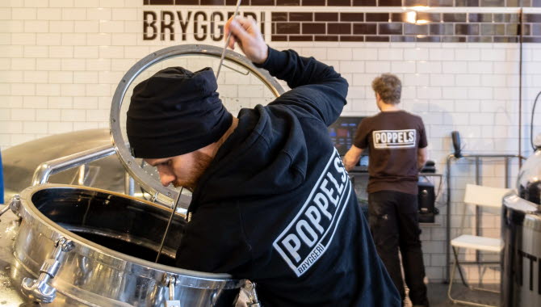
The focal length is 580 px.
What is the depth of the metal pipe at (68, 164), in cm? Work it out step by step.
Edge pixels: (32, 179), (112, 145)
True size ≈ 29.9 cm
Size in pixels = sqrt((112 - 32)^2 + (179 - 145)^2) = 87 px
Distance = focal length * true size / size in pixels = 580 * 29.9 / 87 = 199.3 cm
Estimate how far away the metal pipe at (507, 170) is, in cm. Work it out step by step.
Edge pixels: (507, 157), (507, 188)
True size ≈ 29.3 cm
Size in pixels = 188 - 157 = 31 px
Distance = focal length * true size / size in pixels = 580 * 29.3 / 31 = 548.2 cm
